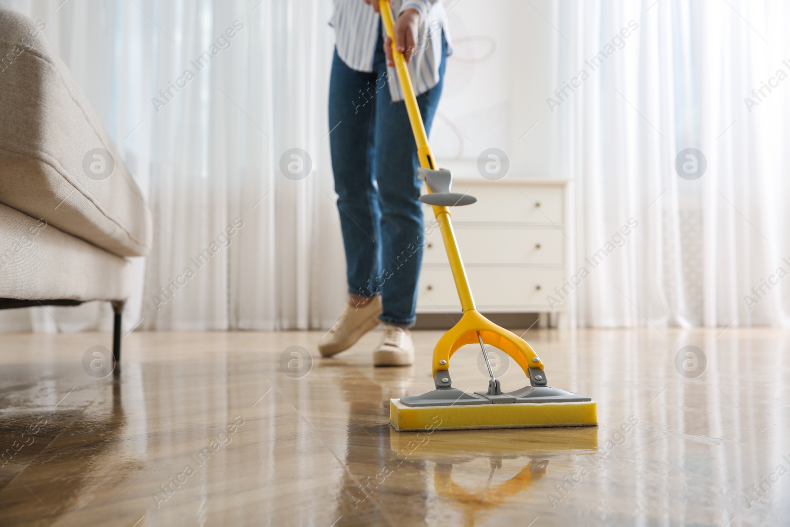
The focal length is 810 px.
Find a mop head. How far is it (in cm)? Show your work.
Pixel: (491, 412)
Edges: (389, 412), (596, 410)
Size in pixels = √((596 − 389)² + (412 − 410)²) = 207 px
Physical size ≈ 30.3 cm
Depth = focal length × physical size / size in pixels = 810 × 30.3 / 207 = 118.6 cm
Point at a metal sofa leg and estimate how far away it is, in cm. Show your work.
Pixel: (117, 331)
Edges: (116, 369), (118, 300)
Size in pixels = √((118 − 116)² + (369 − 300)²) = 69 px
Physical size ≈ 15.3 cm
Depth = focal length × physical size / size in pixels = 810 × 15.3 / 69 = 179.6 cm
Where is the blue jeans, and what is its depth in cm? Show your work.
Pixel: (379, 184)
Edges: (379, 30), (389, 321)
Size in pixels = √((389 − 379)² + (321 − 30)²) = 291 px
Physical size ≈ 70.8 cm
Depth = focal length × physical size / size in pixels = 810 × 70.8 / 291 = 197.1 cm
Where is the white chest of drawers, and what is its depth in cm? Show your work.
Pixel: (501, 248)
Edges: (417, 309), (566, 201)
Size in pixels = √((566 − 417)² + (309 − 201)²) = 184 px
Physical size ≈ 69.8 cm
Depth = focal length × physical size / size in pixels = 810 × 69.8 / 184 = 307.3 cm
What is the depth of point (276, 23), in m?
3.234
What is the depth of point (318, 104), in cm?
325.9
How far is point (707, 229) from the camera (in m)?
3.451
